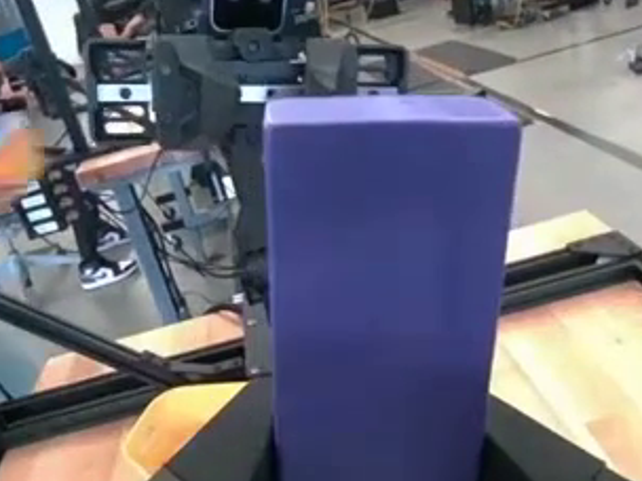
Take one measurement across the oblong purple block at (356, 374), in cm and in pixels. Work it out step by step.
Actual size ≈ 2.4 cm
Edges: (273, 374), (488, 374)
Size in pixels = 488 - 273 = 215 px
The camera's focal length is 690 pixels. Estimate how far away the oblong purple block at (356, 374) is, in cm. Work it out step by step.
Depth = focal length * actual size / size in pixels = 690 * 2.4 / 215 = 7.7 cm
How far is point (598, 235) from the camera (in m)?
0.772
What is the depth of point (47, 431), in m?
0.740
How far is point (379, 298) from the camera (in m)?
0.073
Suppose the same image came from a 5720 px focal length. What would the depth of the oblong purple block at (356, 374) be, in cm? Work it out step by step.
Depth = focal length * actual size / size in pixels = 5720 * 2.4 / 215 = 63.9 cm
